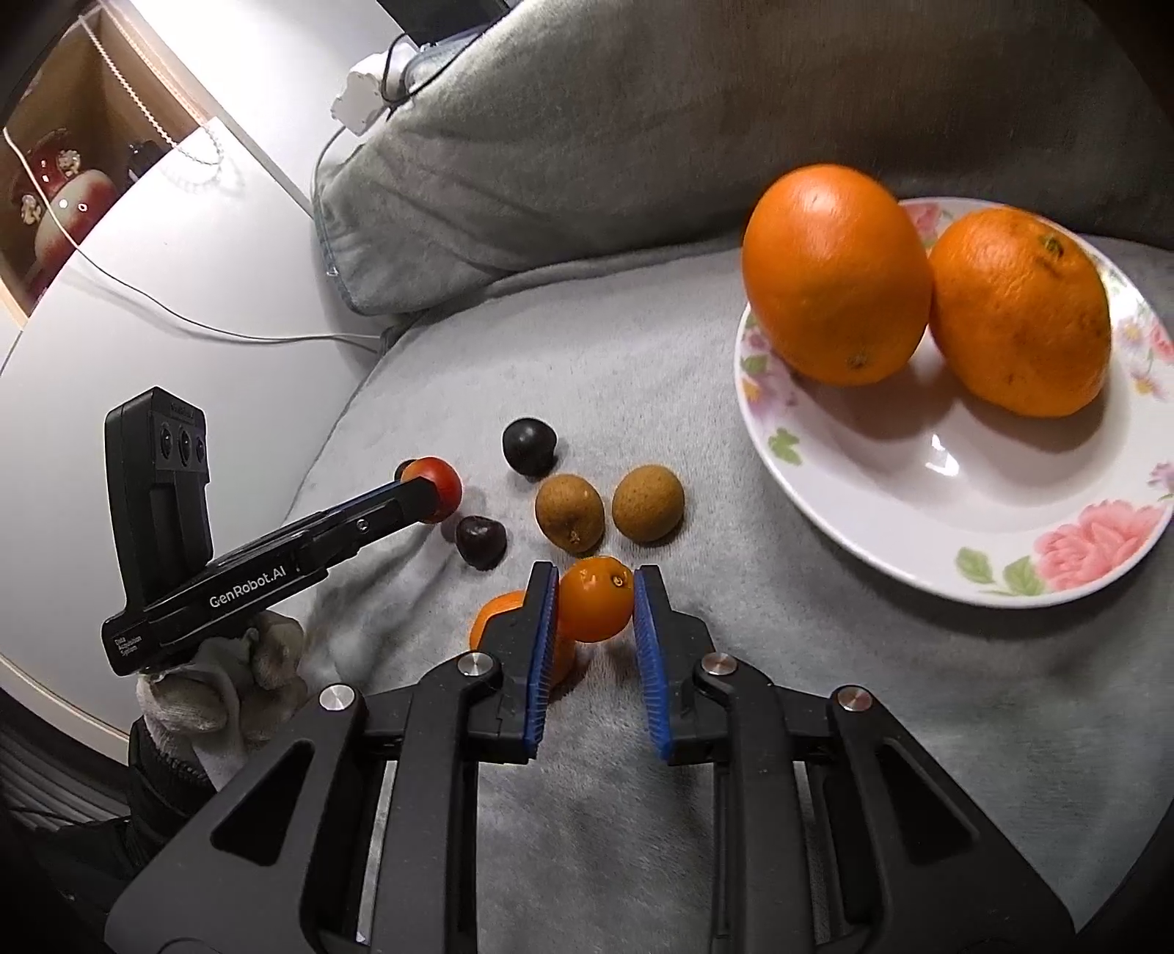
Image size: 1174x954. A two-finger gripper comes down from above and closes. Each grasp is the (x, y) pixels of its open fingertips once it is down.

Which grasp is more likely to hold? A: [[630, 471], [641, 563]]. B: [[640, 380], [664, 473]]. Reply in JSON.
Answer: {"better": "A", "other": "finger_hits_object"}

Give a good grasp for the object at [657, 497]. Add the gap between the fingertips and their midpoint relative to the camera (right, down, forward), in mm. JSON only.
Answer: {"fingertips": [[626, 451], [682, 583]], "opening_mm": 67, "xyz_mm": [23, 17, 165]}

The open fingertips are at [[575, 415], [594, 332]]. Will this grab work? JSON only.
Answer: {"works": false, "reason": "misses"}

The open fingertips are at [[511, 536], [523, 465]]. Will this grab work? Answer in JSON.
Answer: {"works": false, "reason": "finger_hits_object"}

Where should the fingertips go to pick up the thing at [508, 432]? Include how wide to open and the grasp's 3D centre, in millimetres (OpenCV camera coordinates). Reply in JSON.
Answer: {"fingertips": [[501, 489], [571, 418]], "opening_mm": 48, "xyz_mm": [-26, -5, 218]}

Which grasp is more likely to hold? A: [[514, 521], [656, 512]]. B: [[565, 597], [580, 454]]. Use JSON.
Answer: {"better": "B", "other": "blocked"}

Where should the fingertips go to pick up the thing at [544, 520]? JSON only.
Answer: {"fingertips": [[536, 566], [616, 470]]}

